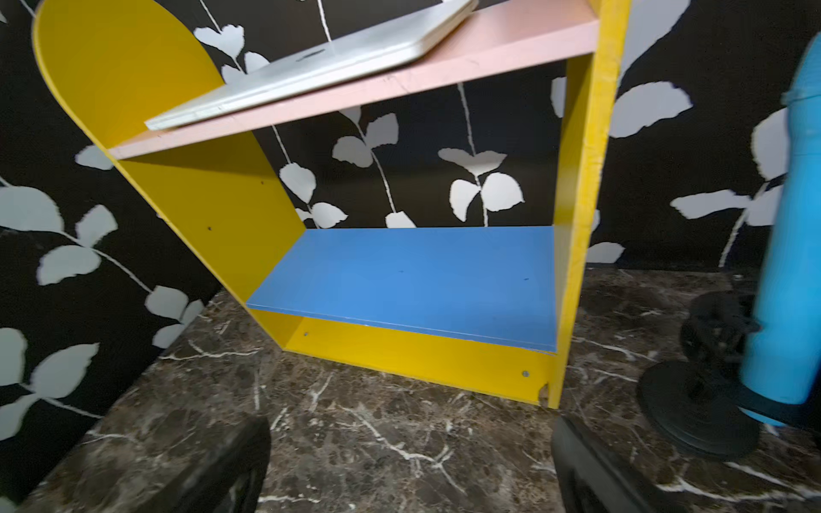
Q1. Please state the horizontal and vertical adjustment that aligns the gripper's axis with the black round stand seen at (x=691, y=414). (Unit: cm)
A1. right: 34.2, down: 21.8

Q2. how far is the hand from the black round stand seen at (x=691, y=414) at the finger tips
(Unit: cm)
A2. 44.1

